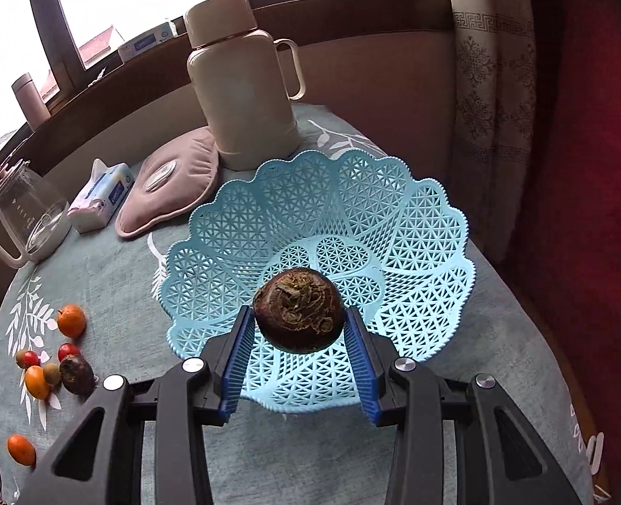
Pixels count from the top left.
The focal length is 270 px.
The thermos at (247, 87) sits 11.1 inches from the camera.
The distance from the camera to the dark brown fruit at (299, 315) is 4.1 inches.
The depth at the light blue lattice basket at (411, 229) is 8.0 inches.
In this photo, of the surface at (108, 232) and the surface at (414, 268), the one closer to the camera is the surface at (414, 268).
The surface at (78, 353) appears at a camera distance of 7.7 inches.
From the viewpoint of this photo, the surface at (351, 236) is 9.4 inches away.
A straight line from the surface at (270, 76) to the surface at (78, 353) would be 15.4 inches long.
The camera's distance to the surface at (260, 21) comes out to 16.2 inches.
